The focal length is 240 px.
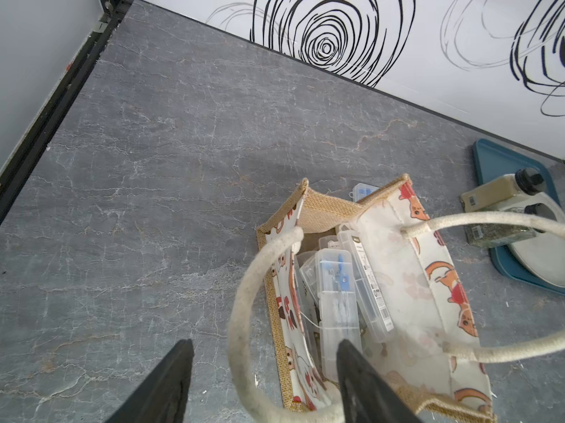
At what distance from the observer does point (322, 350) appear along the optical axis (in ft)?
0.831

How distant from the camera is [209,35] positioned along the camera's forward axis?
0.448 meters

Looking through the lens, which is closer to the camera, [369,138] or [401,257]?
[401,257]

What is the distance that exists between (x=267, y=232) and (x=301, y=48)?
16.14 inches

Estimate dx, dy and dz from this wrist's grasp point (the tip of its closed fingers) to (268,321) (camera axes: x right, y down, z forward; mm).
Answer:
(-12, 84, 215)

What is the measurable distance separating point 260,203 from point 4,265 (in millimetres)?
306

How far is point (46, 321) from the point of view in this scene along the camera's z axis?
234mm

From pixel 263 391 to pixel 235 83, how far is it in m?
0.450

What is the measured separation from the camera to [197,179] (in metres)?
0.343

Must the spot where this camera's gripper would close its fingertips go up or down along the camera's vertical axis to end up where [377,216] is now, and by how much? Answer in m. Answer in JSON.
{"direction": "up", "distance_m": 0.046}

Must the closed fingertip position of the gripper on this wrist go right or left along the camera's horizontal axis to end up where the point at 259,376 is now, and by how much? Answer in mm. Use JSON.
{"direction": "left", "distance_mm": 22}

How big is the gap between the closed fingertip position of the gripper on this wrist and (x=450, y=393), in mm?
234

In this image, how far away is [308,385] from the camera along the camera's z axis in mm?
209

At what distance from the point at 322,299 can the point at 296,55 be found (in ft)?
1.618

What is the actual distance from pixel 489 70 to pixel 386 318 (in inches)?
21.99

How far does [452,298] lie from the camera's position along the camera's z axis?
0.817 ft

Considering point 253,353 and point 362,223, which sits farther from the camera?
point 362,223

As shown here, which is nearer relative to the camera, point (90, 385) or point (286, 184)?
point (90, 385)

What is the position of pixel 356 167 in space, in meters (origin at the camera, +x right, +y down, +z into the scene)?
(0.135, -0.075, 0.451)

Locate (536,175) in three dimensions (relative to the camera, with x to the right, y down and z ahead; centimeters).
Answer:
(41.3, -5.5, 42.1)

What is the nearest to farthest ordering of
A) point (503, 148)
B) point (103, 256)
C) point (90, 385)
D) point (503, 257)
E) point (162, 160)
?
point (90, 385)
point (103, 256)
point (162, 160)
point (503, 257)
point (503, 148)

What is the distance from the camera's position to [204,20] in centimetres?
47.9

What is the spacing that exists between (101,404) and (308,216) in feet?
0.918

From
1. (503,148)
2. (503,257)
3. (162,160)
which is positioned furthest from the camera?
(503,148)

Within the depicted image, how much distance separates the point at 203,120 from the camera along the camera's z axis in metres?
0.381

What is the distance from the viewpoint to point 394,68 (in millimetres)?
548

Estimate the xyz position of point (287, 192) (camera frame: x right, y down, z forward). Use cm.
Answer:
(0.7, -2.8, 38.6)
